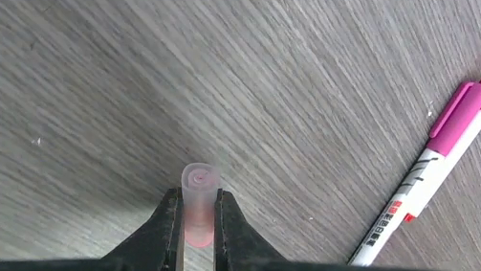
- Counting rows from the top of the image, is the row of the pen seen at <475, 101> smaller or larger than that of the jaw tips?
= smaller
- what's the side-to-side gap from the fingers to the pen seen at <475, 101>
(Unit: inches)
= 5.6 to the right
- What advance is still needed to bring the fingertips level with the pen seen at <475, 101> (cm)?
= 6.0
